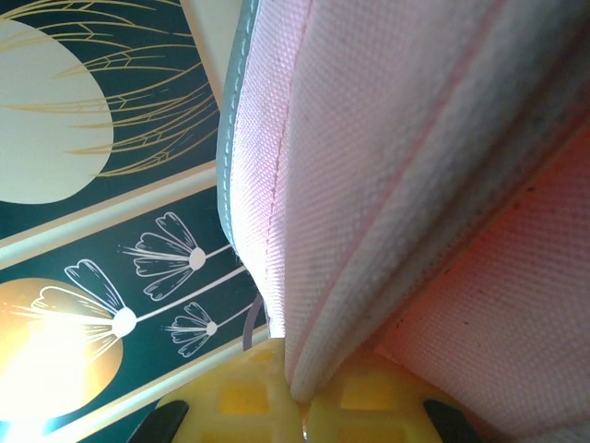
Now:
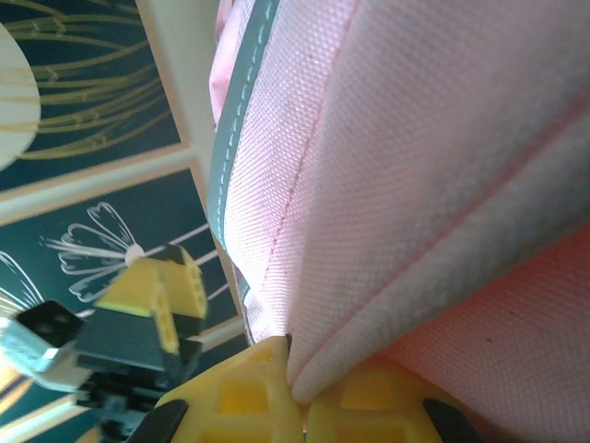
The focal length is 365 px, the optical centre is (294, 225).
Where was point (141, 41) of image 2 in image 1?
[195, 62]
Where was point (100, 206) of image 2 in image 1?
[166, 215]
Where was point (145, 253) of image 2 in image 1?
[206, 255]
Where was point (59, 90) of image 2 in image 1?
[128, 114]
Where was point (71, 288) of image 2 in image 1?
[145, 289]
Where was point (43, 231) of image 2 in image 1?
[120, 239]
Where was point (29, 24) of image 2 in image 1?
[103, 59]
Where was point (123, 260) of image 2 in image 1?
[187, 263]
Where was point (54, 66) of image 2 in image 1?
[124, 94]
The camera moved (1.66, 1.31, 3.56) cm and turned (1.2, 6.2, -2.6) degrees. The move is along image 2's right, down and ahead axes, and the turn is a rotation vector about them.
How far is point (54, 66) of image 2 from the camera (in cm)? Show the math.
Match in image 1: (124, 94)
Lens distortion: small
With the camera's turn undone = (124, 94) rotated by (-1.2, -6.2, 2.6) degrees = (81, 86)
Parallax in x = 81 − 54 = 27 px
Pixels from centre = 81 − 294 = -213 px
Depth = (focal length × move right − pixels from centre × move ahead) / parallax = (365 × 1.66 − (-213) × 3.56) / 27 = (605.9 − (-758.28)) / 27 = 1364.18 / 27 = 50.5 cm
